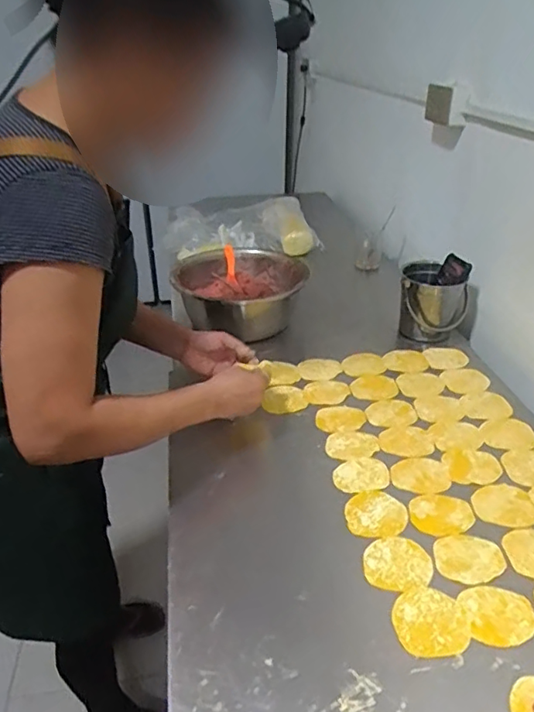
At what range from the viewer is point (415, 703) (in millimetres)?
531

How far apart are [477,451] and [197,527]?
43.1cm

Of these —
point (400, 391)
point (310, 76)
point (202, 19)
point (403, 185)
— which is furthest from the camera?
point (310, 76)

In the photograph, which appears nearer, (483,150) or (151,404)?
(151,404)

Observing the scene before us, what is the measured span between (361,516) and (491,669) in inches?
8.91

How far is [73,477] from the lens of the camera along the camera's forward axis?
773mm

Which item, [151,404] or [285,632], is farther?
[151,404]

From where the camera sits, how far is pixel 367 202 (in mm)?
1507

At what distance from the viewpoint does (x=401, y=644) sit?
1.907 feet

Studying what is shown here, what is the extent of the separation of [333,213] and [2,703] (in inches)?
58.80

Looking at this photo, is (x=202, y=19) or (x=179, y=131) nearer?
(x=202, y=19)

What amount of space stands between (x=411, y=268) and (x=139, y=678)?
1076mm

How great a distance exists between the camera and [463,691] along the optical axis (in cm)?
54.0

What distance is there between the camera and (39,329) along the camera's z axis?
0.569 meters

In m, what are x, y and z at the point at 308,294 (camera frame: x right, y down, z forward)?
(0.082, -0.122, 1.090)

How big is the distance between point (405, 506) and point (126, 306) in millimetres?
464

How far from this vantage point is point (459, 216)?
1188 mm

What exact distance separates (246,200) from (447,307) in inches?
34.59

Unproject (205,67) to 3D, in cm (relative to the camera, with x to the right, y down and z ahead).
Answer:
(-10.1, -47.5, 90.7)

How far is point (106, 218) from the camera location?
0.679 m

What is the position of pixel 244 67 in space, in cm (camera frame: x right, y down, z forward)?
(-4.0, -52.8, 100.8)

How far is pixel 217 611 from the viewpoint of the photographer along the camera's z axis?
0.618m

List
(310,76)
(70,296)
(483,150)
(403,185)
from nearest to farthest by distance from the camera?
(70,296) → (483,150) → (403,185) → (310,76)
